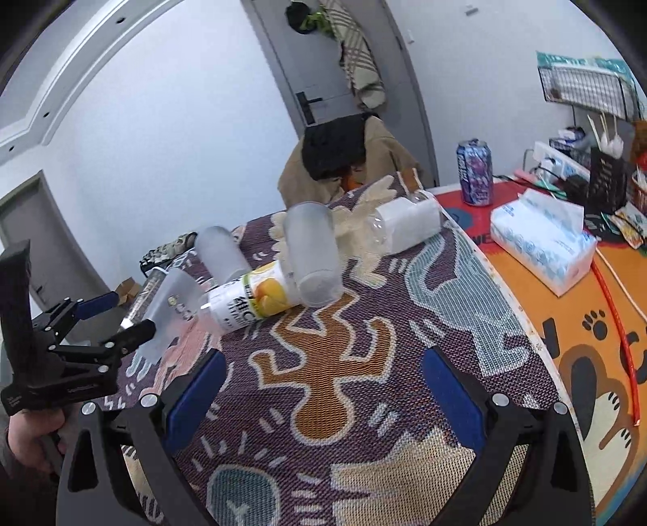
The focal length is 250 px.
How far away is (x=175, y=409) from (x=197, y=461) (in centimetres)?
20.0

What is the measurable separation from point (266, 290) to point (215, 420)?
161mm

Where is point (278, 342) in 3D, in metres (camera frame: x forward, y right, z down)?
(0.280, -0.052, 0.077)

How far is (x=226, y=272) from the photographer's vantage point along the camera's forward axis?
1.158 ft

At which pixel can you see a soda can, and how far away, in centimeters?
[475,173], 33.1 centimeters

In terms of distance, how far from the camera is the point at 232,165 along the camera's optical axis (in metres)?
1.53

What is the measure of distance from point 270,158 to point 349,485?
1.74 m

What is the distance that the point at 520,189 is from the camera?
0.36m

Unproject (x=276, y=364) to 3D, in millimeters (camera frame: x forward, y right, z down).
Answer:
(256, -51, 95)

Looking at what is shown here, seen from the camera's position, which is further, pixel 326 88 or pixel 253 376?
pixel 326 88

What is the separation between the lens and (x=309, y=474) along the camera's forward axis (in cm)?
15.2

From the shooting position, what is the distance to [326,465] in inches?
6.15

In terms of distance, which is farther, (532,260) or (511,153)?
(511,153)

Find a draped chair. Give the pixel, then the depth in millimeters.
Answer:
[343, 158], 832 millimeters

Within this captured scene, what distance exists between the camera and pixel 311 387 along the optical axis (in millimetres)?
221

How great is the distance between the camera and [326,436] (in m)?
0.18

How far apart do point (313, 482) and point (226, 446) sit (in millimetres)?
98

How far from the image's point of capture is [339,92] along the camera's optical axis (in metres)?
1.26

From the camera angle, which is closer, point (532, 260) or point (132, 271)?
point (532, 260)
